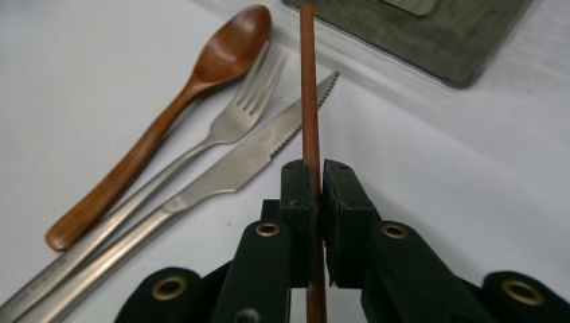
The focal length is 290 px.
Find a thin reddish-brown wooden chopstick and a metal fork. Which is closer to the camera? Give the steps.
Thin reddish-brown wooden chopstick: at (311, 156), depth ≈ 10.1 cm
Metal fork: at (235, 120), depth ≈ 17.2 cm
Comparison: 10.1 < 17.2
Answer: thin reddish-brown wooden chopstick
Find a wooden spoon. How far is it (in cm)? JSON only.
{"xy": [234, 45], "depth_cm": 18.4}
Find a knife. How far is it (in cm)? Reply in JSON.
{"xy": [256, 151], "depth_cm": 16.0}
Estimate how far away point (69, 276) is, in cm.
13.9
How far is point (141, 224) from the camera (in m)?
0.15
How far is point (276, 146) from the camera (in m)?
0.16
